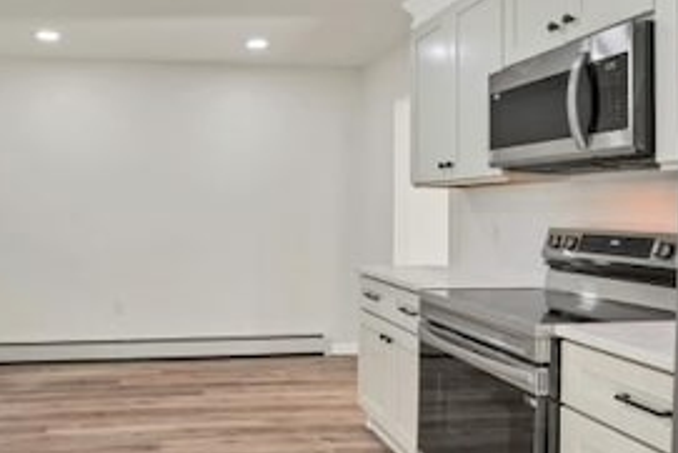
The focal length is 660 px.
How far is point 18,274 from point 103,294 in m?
0.69

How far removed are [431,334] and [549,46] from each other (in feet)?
3.91

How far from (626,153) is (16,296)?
443 cm

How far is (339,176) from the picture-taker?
5.69 m

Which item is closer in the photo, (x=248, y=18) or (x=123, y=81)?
(x=248, y=18)

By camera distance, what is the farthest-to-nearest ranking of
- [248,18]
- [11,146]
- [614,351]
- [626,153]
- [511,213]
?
1. [11,146]
2. [248,18]
3. [511,213]
4. [626,153]
5. [614,351]

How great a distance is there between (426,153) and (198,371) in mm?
2477

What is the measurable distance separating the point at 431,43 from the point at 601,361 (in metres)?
2.18

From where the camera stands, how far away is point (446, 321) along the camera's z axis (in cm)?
261

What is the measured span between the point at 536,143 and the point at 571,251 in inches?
19.1

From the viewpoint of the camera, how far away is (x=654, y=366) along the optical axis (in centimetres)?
169

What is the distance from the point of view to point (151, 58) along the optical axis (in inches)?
199

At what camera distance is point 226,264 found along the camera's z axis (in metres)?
5.41

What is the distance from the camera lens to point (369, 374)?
3.68 m

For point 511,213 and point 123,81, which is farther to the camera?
point 123,81

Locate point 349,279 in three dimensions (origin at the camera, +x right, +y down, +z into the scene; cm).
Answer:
(3, 44, 569)

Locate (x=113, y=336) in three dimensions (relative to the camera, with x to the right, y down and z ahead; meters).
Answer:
(-1.84, 0.89, 5.12)

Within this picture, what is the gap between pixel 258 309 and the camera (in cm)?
550

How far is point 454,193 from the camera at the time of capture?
4.09 m

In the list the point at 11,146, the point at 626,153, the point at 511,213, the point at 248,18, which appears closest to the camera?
the point at 626,153

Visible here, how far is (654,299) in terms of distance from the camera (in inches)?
95.0

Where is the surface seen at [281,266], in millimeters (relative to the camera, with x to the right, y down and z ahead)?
(-527, 331, 5545)

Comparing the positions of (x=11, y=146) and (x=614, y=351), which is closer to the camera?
(x=614, y=351)
